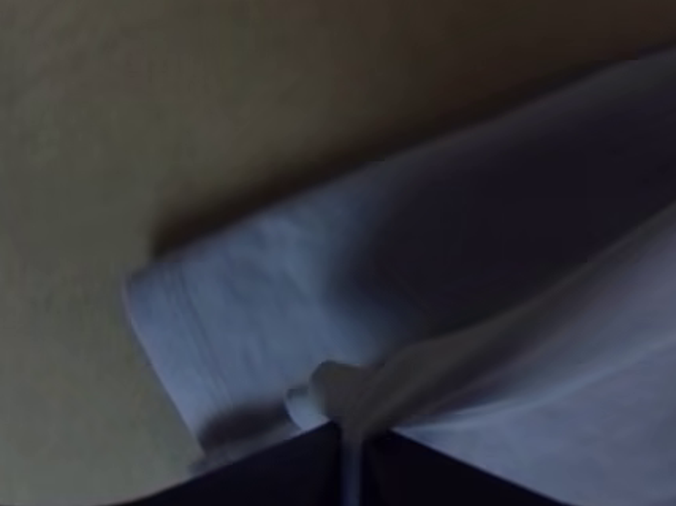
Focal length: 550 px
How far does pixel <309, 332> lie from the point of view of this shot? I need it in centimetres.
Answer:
15.2cm
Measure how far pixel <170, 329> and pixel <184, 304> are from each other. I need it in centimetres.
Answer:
0.9cm
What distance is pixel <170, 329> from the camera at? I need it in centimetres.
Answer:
15.3cm
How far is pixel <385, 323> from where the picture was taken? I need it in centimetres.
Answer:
15.2cm
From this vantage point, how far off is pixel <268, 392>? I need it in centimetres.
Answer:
15.1cm
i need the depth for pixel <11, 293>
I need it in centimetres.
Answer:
16.9cm
